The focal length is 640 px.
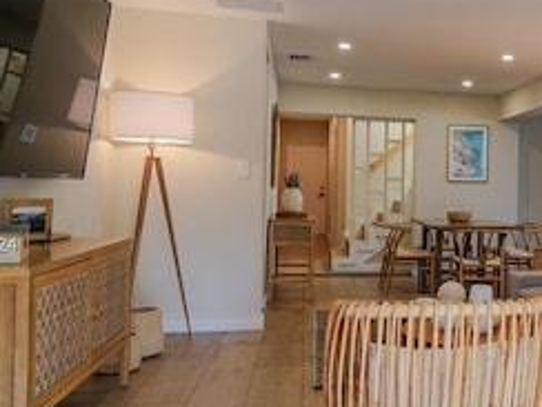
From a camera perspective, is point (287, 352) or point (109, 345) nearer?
point (109, 345)

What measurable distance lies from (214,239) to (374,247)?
4.13 meters

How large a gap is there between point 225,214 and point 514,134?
4.36 meters

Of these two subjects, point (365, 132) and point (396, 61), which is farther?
point (365, 132)

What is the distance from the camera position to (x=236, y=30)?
499cm

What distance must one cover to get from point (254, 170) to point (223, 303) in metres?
1.03

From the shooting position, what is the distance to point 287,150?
10876 mm

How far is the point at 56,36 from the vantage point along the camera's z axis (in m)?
3.20

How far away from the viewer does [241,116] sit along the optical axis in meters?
5.01

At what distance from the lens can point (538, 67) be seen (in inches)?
230

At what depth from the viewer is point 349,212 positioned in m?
9.15

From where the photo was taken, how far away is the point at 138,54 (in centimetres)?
502

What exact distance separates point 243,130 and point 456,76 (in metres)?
2.76

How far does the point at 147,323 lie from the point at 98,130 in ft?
4.62

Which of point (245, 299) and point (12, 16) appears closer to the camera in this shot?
point (12, 16)

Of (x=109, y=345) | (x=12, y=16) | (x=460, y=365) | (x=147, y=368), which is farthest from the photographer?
(x=147, y=368)

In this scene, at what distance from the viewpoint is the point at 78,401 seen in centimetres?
354

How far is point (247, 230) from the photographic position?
505 cm

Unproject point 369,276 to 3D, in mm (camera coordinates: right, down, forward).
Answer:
(1252, 920, 8000)

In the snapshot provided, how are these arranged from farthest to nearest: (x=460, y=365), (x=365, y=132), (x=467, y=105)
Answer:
(x=365, y=132) → (x=467, y=105) → (x=460, y=365)

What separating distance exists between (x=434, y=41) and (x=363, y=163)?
4.15 meters

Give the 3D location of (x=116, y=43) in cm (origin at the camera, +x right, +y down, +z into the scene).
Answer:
(-100, -110, 502)

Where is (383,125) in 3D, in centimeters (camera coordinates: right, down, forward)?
(165, -113, 931)
